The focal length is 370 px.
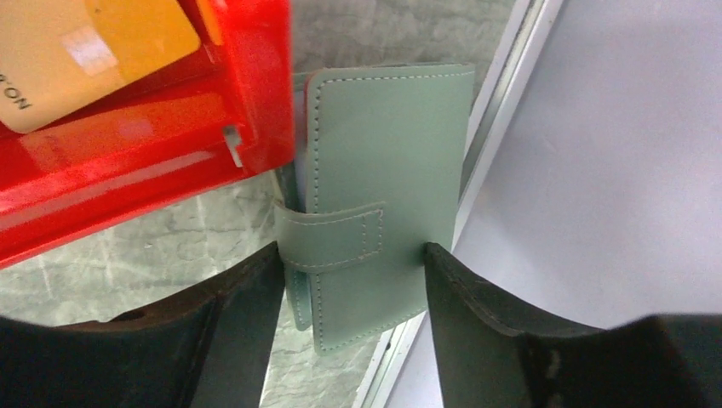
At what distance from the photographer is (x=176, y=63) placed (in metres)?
0.109

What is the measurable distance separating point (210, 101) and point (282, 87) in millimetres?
36

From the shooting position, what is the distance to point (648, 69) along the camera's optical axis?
15.2 centimetres

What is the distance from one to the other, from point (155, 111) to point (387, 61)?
82 millimetres

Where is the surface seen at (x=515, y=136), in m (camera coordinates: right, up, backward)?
(0.079, 0.035, -0.196)

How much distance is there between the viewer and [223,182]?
0.322ft

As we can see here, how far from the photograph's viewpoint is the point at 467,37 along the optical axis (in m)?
0.146

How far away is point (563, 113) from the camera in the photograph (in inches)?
7.17

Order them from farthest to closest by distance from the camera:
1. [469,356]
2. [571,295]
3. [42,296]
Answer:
[571,295]
[42,296]
[469,356]

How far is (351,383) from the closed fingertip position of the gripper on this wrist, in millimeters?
102

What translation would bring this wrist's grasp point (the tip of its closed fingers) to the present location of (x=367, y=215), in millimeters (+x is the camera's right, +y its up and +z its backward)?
(6, 14, 25)

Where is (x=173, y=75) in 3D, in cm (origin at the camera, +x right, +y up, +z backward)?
(-5.8, 3.8, -11.0)

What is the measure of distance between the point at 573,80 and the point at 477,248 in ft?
0.329

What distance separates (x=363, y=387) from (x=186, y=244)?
14.0cm

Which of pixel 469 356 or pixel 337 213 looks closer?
pixel 469 356

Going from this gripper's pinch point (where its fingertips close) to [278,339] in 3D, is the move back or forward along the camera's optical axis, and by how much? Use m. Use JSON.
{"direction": "forward", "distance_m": 0.024}

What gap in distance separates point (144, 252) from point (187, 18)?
0.268 ft

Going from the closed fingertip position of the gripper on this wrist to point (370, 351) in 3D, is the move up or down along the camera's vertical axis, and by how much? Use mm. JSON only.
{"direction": "down", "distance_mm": 63}

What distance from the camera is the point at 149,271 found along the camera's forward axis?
5.35 inches

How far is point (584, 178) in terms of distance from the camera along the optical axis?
16.9 centimetres

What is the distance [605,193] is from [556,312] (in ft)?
0.193

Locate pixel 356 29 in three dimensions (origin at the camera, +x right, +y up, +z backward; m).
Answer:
(-0.004, 0.060, -0.128)

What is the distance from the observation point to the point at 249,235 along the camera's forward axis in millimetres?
146

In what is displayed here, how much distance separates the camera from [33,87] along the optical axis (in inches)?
3.73

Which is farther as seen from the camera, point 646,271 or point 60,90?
point 646,271

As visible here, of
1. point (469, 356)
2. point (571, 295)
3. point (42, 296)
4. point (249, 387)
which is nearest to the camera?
point (469, 356)

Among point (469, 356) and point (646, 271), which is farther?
point (646, 271)
